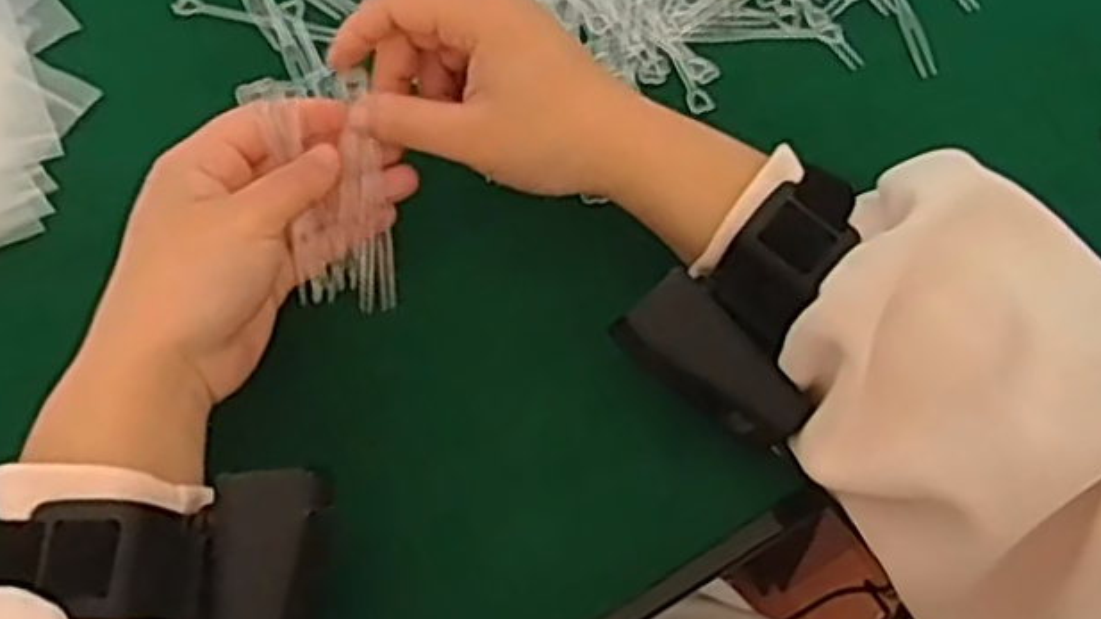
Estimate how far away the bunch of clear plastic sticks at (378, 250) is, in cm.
43.5
